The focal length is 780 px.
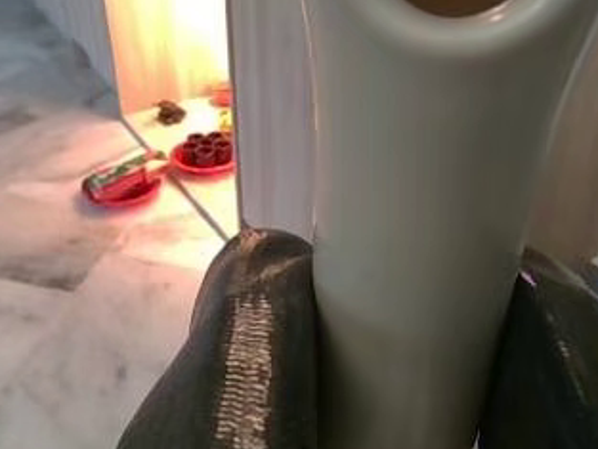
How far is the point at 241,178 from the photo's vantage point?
4.147 ft

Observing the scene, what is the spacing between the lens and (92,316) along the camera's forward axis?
4.122ft

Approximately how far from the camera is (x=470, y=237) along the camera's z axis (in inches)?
2.73

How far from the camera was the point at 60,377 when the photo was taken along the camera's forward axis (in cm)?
114.4

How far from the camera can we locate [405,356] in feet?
0.252

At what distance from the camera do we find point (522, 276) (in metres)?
0.080

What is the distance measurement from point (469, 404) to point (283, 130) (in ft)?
3.274

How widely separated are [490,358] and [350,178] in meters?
0.026

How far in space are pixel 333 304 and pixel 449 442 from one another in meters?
0.024

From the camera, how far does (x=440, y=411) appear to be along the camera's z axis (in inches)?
3.26

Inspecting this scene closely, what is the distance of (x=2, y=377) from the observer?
114.7 centimetres

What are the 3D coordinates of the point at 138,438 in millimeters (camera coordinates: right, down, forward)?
(-13, 18, 65)

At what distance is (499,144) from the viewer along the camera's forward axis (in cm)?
6.4

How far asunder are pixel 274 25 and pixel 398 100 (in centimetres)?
97.3

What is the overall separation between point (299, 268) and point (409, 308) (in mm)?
12

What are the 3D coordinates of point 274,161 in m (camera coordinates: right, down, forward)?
(-0.035, -0.092, 1.135)

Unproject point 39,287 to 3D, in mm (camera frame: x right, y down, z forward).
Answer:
(-429, 104, 1315)
